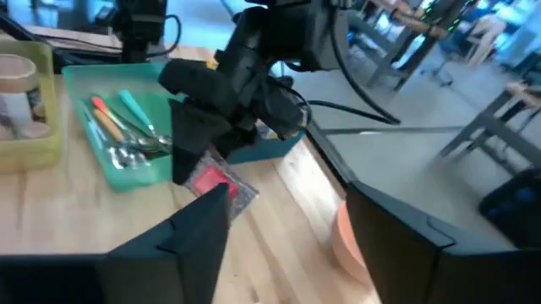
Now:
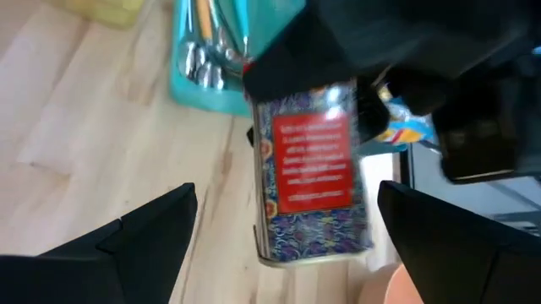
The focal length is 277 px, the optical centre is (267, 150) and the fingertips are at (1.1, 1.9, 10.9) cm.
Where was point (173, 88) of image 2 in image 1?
[112, 180]
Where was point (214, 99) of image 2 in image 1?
[146, 172]
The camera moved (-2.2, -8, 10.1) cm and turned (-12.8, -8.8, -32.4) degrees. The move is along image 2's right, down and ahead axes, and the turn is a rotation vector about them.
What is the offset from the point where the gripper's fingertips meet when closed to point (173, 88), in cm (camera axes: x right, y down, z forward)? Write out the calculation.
Same point in image 1: (112, 180)
Lens distortion: small
Without the rotation = (112, 180) rotated by (12.8, 8.8, 32.4) degrees = (182, 48)
Disparity in y = 48 - 88 = -40 px
Pixels from centre = 48 - 150 = -102 px
Depth = (focal length * move down - pixels from centre * move ahead) / disparity = (277 * (-8) - (-102) * 10.1) / (-40) = (-2216 - (-1030.2)) / (-40) = -1185.8 / (-40) = 29.6 cm
Right of the camera = (x - centre x) * depth / focal length = (173 - 267) * 29.6 / 277 = -10.0 cm
Down from the camera = (y - centre y) * depth / focal length = (88 - 150) * 29.6 / 277 = -6.6 cm
From the fingertips = (right, down, depth) - fingertips = (-10.0, -6.6, 29.6) - (1.1, 1.9, 10.9) = (-11.1, -8.5, 18.7) cm
Would the fingertips close on that exact spot? no
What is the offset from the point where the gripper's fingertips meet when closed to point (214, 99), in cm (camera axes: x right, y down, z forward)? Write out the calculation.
Same point in image 1: (146, 172)
Lens distortion: small
Without the rotation = (146, 172) rotated by (12.8, 8.8, 32.4) degrees = (213, 58)
Disparity in y = 58 - 99 = -41 px
Pixels from centre = 58 - 150 = -92 px
Depth = (focal length * move down - pixels from centre * move ahead) / disparity = (277 * (-8) - (-92) * 10.1) / (-41) = (-2216 - (-929.2)) / (-41) = -1286.8 / (-41) = 31.4 cm
Right of the camera = (x - centre x) * depth / focal length = (214 - 267) * 31.4 / 277 = -6.0 cm
Down from the camera = (y - centre y) * depth / focal length = (99 - 150) * 31.4 / 277 = -5.8 cm
From the fingertips = (right, down, depth) - fingertips = (-6.0, -5.8, 31.4) - (1.1, 1.9, 10.9) = (-7.1, -7.7, 20.5) cm
Would the fingertips close on that exact spot? no
